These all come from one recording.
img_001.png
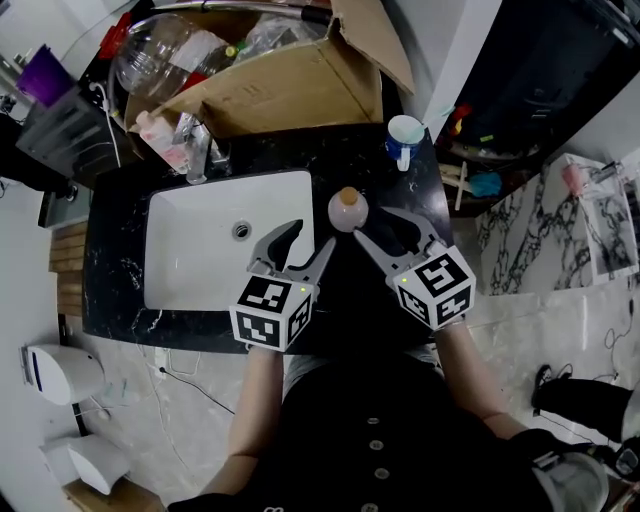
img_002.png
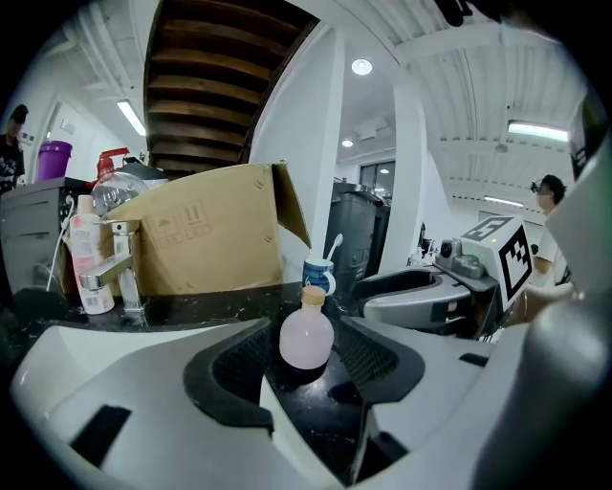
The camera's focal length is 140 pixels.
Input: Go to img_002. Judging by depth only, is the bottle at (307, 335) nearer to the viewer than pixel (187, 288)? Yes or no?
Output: yes
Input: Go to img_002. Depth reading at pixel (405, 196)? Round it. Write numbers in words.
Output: one hundred five centimetres
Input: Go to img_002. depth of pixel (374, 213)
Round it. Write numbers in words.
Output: one hundred thirteen centimetres
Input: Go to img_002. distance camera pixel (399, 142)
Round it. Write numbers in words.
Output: one hundred four centimetres
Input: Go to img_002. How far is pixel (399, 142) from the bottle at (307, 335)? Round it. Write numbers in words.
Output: one hundred sixty-four centimetres
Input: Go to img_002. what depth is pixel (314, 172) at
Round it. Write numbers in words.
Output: sixty-nine centimetres
